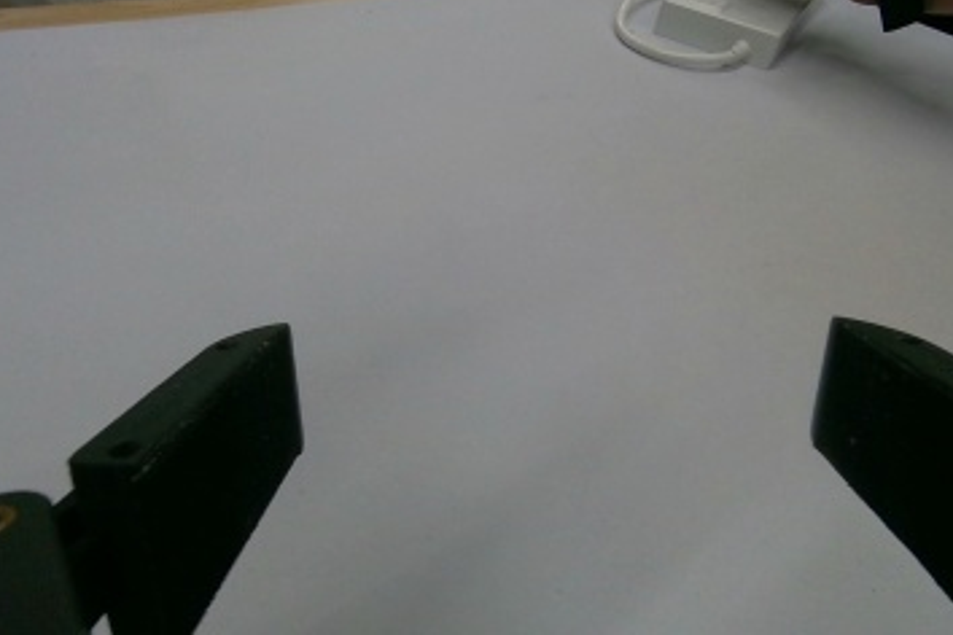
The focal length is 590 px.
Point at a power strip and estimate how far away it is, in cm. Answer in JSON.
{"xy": [712, 20], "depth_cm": 40.2}
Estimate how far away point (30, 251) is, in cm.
21.0
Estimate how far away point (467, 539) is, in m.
0.155
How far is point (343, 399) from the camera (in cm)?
18.1
